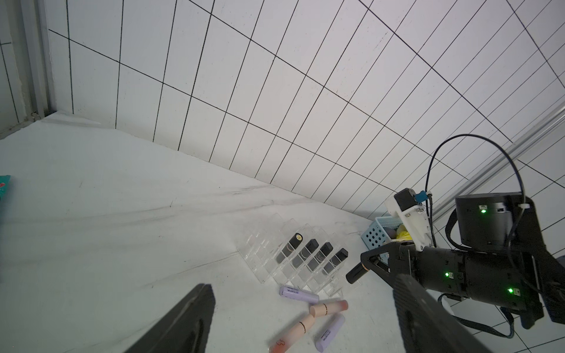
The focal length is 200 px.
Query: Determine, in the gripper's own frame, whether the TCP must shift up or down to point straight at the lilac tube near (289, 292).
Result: It's down in the gripper's frame.
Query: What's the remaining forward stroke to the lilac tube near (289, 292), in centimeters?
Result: 17.9 centimeters more.
